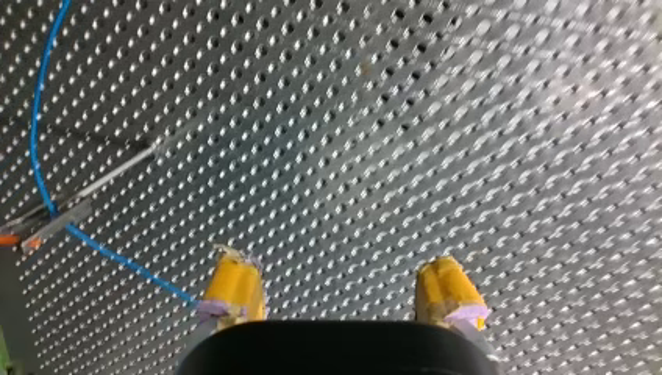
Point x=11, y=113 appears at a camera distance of 0.44 m.
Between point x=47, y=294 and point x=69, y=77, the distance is 0.27 m.
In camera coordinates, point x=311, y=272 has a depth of 0.45 m.
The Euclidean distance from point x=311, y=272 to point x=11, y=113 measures 0.32 m.
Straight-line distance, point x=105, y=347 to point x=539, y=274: 0.49 m.
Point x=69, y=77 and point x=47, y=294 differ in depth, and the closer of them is point x=69, y=77.
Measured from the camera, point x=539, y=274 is 0.40 m away.
